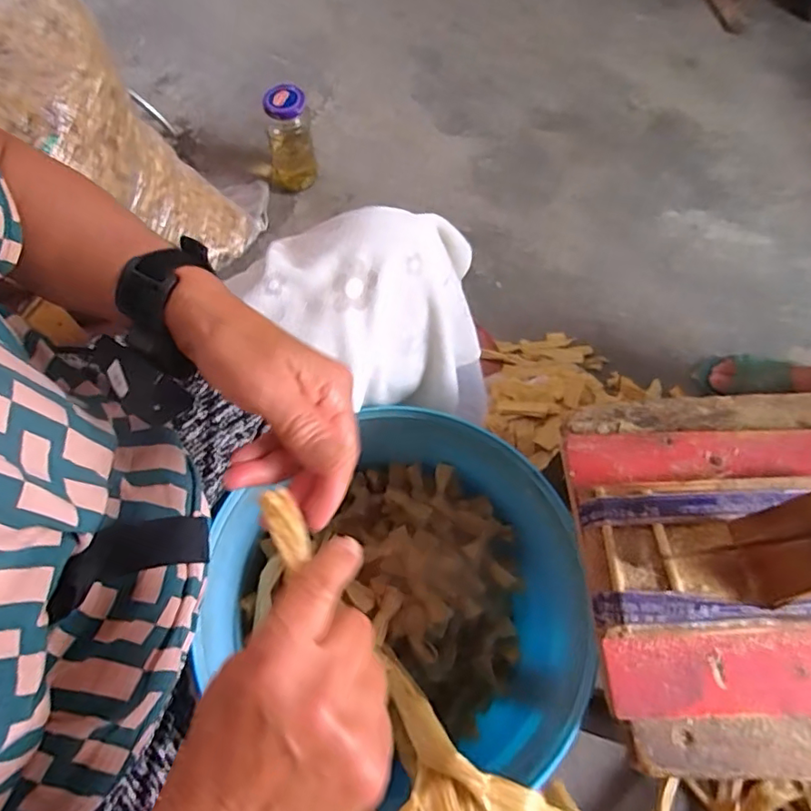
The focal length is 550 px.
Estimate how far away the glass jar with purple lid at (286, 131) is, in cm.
101.3
